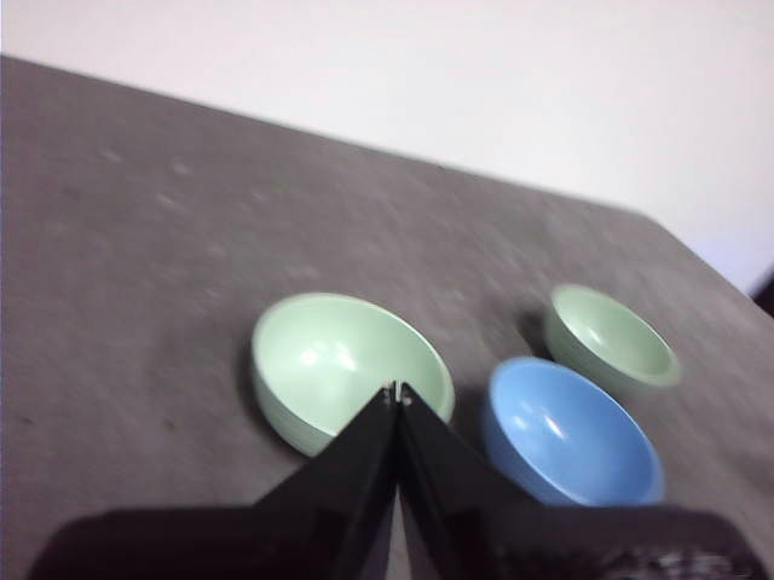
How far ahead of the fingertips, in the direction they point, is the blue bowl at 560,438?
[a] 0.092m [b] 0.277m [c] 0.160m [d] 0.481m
b
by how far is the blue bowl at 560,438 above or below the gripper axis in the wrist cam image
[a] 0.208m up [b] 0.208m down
b
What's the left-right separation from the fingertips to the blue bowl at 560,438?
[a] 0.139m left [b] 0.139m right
b
